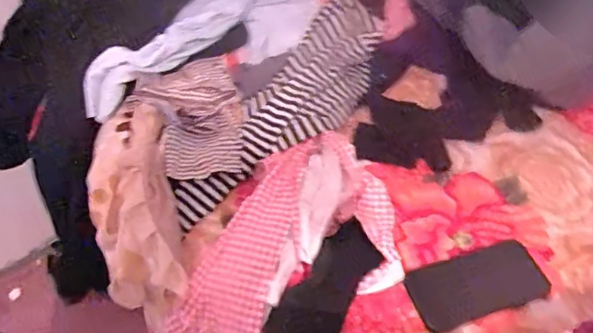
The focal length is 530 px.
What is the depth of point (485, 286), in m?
0.635
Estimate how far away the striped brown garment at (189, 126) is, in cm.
76.7
